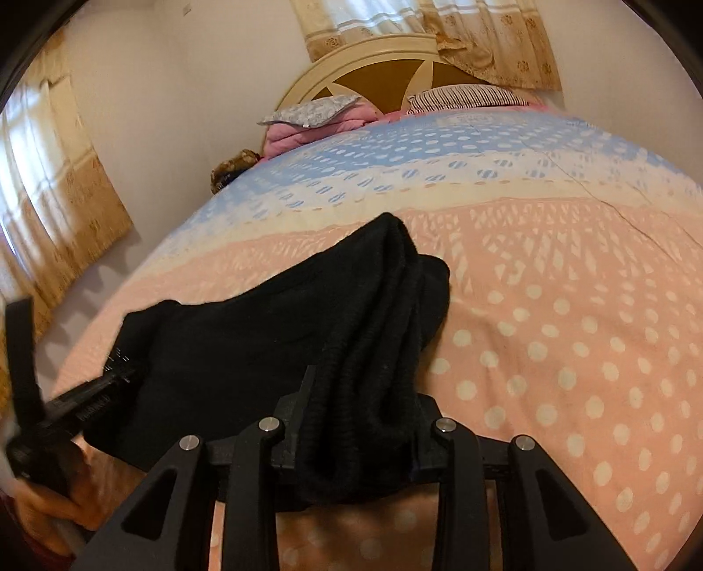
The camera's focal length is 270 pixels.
Query: depth from camera for the spot at pixel (347, 179)
[a] 42.1 centimetres
[b] 28.0 centimetres
[c] 18.7 centimetres
[d] 63.2 centimetres
Result: [a] 42.1 centimetres
Query: How far does the spot at pixel (483, 326) lie from the point of view of this shot?
[a] 17.4 centimetres
[b] 25.7 centimetres
[c] 11.8 centimetres
[d] 8.0 centimetres
Result: [c] 11.8 centimetres
Query: Verify: the spot at pixel (440, 228) has smaller depth from the camera than the spot at pixel (414, 125).
[a] No
[b] Yes
Result: [b] Yes
